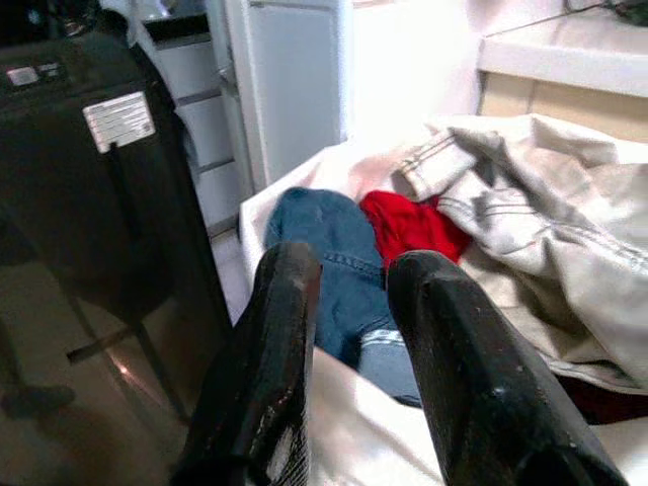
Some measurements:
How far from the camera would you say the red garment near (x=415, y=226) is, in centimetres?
35.7 cm
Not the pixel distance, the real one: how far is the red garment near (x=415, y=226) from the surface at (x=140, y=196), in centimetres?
32.6 cm
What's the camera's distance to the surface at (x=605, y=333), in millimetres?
216 mm
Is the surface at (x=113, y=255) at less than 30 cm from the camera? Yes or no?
No
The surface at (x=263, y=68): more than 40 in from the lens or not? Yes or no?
No
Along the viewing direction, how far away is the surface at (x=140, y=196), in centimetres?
48.5 cm
